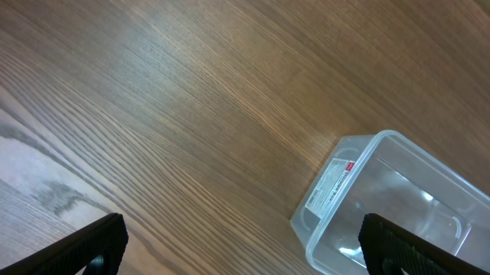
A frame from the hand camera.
gripper lateral delta to the container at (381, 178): 21.6 cm to the right
